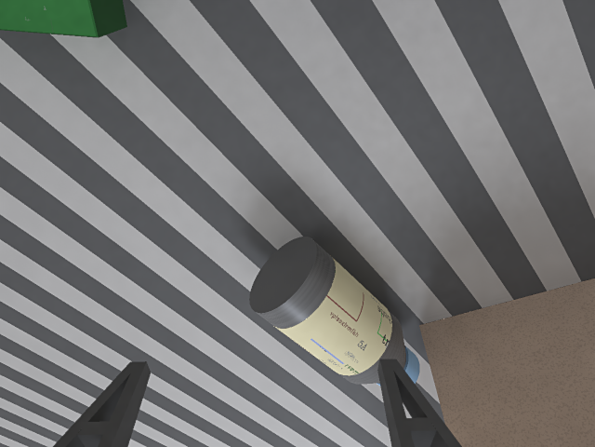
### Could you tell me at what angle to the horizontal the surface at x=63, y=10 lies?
about 0 deg

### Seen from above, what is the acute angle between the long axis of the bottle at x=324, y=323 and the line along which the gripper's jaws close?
about 49 deg

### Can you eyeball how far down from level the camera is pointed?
about 54 deg

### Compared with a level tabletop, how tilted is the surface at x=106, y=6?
about 90 deg

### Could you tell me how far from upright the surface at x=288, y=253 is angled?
about 0 deg

